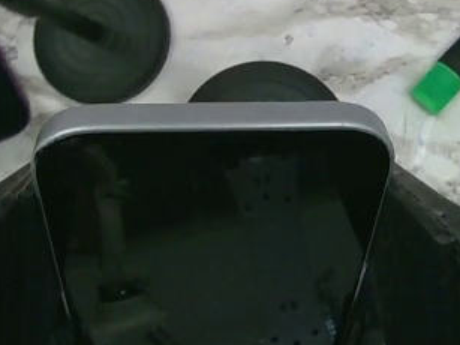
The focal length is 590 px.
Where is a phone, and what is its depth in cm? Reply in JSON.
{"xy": [212, 224], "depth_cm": 12.3}
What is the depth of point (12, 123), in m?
0.242
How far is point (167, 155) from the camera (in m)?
0.111
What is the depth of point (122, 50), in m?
0.462
